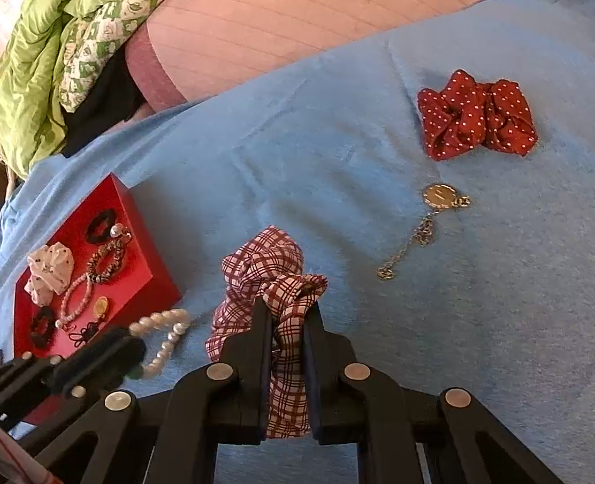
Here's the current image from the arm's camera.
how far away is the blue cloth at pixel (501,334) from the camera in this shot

From the look of it, the blue cloth at pixel (501,334) is 14.6cm from the camera.

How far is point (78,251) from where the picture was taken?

Measured from the camera, point (78,251) is 36.8cm away.

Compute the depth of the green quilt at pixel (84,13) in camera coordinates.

The camera sees the green quilt at pixel (84,13) at a depth of 40.6cm.

